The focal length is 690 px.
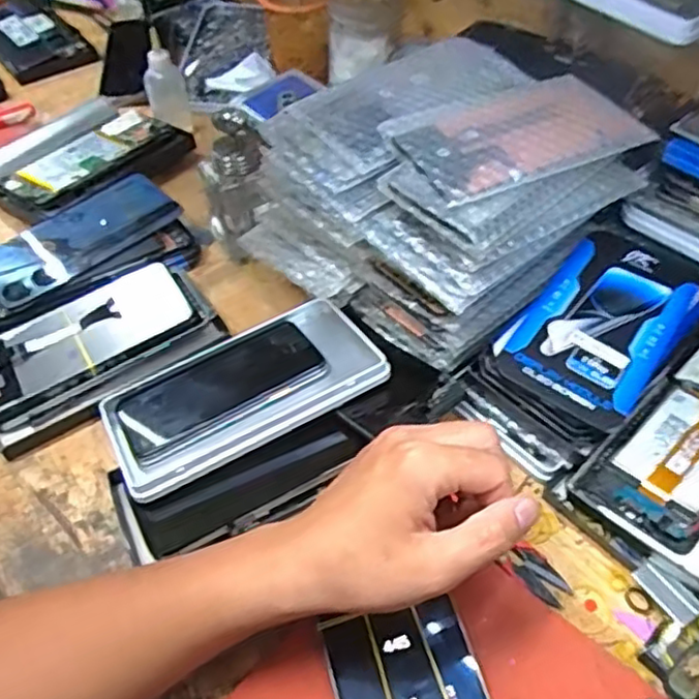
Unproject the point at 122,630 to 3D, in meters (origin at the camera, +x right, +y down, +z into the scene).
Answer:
(-0.108, 0.134, 0.339)

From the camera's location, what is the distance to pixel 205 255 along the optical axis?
23.44 inches

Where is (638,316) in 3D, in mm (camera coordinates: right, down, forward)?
(201, -23, 472)

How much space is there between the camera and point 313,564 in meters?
0.335

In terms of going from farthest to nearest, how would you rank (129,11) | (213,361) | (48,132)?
(129,11), (48,132), (213,361)

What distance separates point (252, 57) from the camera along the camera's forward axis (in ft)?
2.508

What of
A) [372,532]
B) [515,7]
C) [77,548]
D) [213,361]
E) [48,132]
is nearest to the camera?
[372,532]

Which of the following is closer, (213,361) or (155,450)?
(155,450)

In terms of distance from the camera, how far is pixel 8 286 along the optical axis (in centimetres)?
53.7

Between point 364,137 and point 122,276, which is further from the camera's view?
point 122,276

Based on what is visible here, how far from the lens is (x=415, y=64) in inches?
20.34

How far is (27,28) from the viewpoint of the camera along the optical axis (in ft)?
2.665

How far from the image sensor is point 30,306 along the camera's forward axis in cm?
53.0

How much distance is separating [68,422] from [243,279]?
183mm

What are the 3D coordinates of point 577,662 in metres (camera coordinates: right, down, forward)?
(0.127, 0.174, 0.383)

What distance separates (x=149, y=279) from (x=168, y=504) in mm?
192

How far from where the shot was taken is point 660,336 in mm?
460

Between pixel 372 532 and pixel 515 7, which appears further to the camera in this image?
pixel 515 7

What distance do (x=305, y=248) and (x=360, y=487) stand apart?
225mm

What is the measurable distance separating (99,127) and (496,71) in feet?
1.279

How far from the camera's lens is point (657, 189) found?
0.510 m

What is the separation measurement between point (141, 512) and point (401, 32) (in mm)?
510

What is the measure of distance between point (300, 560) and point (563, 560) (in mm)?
180
